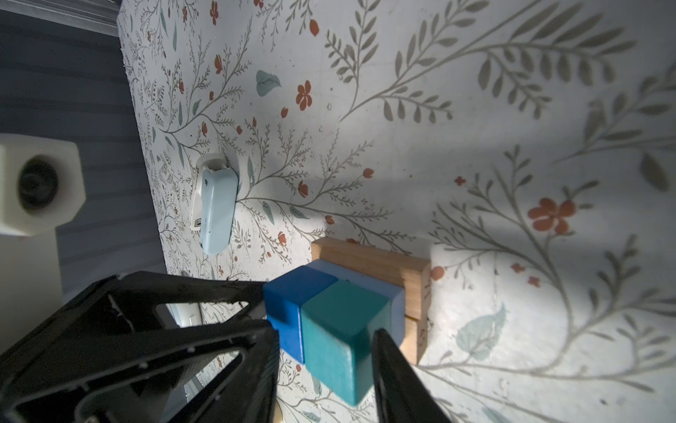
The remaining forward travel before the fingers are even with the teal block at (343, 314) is 8 mm.
